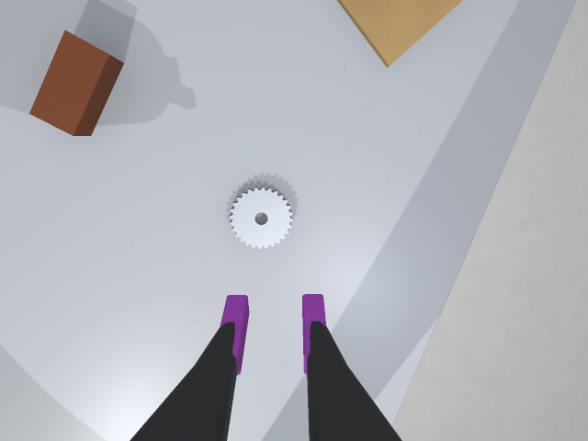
jaws-to-block located at (76,86) translation:
left 156 millimeters / up 61 millimeters / forward 171 millimeters
hand lateral shift for the gear:
left 27 millimeters
required end effector move to reach the spot at pixel (41,324):
left 228 millimeters / down 146 millimeters / forward 133 millimeters
forward reach from fingertips to the gear:
176 millimeters
the spot at pixel (101,401) vertical misalignment, end effector frame:
down 228 millimeters
forward distance from the jaw tips along the gripper's axis to the spot at pixel (101,401):
112 millimeters
